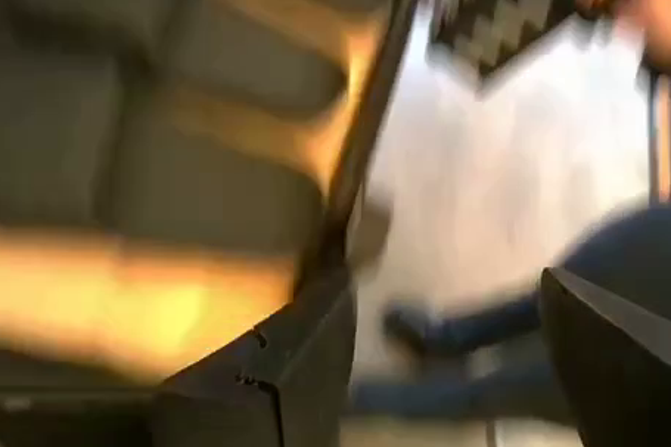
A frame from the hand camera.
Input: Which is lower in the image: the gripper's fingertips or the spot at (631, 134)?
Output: In the image, the gripper's fingertips appear lower than the spot at (631, 134).
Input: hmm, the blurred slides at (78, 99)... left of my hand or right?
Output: Looks like left.
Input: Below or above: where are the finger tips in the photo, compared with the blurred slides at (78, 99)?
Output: The finger tips appear below the blurred slides at (78, 99) in the photo.
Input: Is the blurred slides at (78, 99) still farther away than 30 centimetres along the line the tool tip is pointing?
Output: no
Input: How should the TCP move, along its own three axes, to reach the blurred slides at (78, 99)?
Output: You'd move 17.3 centimetres left, 2.4 centimetres up and 15.2 centimetres forward.
